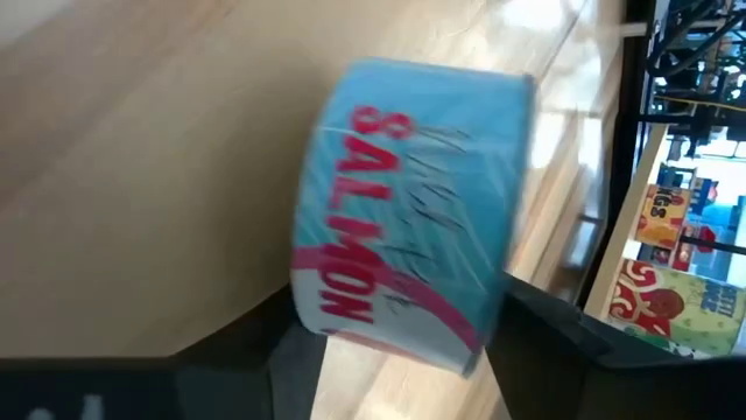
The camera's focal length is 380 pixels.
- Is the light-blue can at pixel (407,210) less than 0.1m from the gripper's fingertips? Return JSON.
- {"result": true}
